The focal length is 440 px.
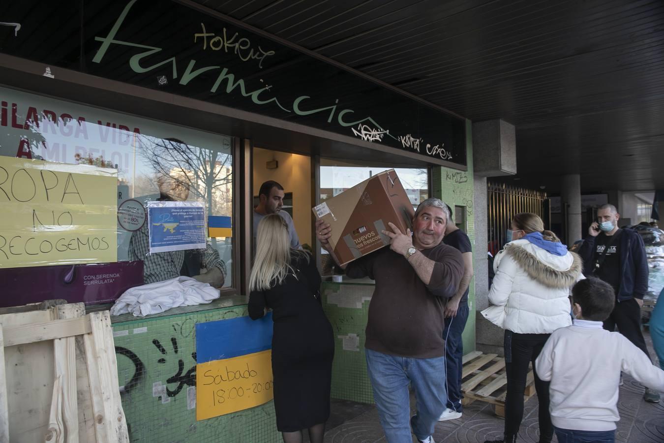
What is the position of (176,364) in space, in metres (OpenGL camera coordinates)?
(-1.03, -0.95, -2.96)

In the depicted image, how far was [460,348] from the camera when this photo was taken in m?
4.34

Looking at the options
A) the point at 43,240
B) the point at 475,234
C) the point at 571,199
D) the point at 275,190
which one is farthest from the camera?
the point at 571,199

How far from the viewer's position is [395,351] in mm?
2670

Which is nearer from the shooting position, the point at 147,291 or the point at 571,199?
the point at 147,291

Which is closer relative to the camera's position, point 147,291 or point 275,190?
point 147,291

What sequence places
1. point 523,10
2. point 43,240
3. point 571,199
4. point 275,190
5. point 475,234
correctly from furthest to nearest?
point 571,199 > point 475,234 > point 275,190 > point 523,10 > point 43,240

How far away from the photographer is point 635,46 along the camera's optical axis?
411 cm

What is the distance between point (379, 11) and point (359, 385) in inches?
133

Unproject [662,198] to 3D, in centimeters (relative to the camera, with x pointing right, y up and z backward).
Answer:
(1593, 113, -2142)

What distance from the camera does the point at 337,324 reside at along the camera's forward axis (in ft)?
14.9

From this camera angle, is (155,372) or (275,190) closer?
(155,372)

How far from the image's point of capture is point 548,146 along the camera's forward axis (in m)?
8.90

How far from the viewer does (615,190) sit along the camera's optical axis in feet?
64.7

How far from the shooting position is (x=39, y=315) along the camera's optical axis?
199cm

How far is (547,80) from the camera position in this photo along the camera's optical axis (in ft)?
16.2

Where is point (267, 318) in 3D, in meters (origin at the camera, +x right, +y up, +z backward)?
(-0.50, -0.76, -3.47)

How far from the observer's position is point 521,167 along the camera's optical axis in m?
12.0

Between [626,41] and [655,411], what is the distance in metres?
3.50

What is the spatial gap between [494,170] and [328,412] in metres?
4.73

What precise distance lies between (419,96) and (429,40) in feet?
5.16

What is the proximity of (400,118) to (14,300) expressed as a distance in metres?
4.06

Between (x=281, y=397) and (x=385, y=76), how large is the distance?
3.41 meters
